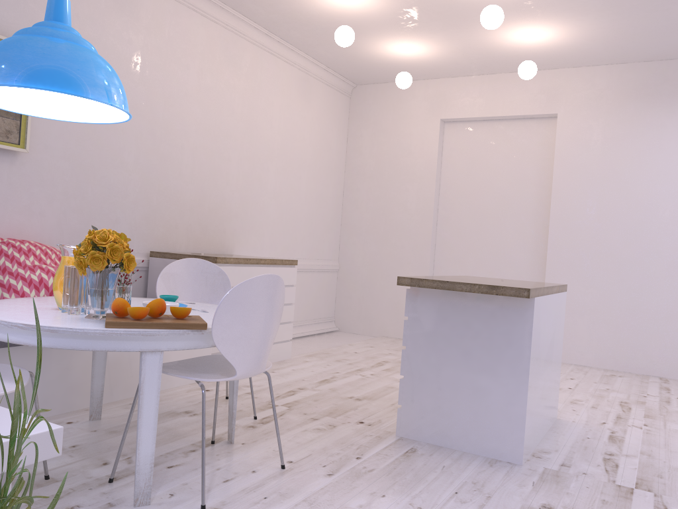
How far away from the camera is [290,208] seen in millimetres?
6102

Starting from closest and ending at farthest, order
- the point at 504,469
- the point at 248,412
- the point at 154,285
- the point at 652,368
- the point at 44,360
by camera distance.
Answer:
1. the point at 504,469
2. the point at 44,360
3. the point at 248,412
4. the point at 154,285
5. the point at 652,368

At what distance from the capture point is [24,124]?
3.48m

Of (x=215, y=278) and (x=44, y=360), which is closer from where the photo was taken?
(x=44, y=360)

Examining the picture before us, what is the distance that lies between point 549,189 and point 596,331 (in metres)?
1.49

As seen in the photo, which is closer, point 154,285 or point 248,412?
point 248,412

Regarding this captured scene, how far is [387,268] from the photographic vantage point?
6748 millimetres

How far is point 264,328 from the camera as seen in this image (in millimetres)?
2290

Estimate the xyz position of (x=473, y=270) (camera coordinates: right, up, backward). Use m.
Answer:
(1.47, -0.17, -6.40)

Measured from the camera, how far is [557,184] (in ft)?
19.3

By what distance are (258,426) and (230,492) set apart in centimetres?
84

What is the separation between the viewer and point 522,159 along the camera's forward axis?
6185mm

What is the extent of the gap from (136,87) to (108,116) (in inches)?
78.1

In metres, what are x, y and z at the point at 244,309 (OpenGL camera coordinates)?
(-0.35, -0.21, -2.20)

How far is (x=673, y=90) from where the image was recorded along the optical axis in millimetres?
5405

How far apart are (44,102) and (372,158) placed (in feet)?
15.6

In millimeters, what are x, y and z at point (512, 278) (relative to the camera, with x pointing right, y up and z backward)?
(1835, -248, -6198)

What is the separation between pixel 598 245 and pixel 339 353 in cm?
271

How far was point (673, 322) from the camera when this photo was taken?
5358 mm

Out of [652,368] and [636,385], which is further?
[652,368]

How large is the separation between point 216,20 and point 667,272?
181 inches

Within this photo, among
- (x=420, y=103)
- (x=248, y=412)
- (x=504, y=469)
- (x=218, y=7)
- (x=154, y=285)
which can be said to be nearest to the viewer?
(x=504, y=469)

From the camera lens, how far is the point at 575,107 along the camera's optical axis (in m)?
5.82
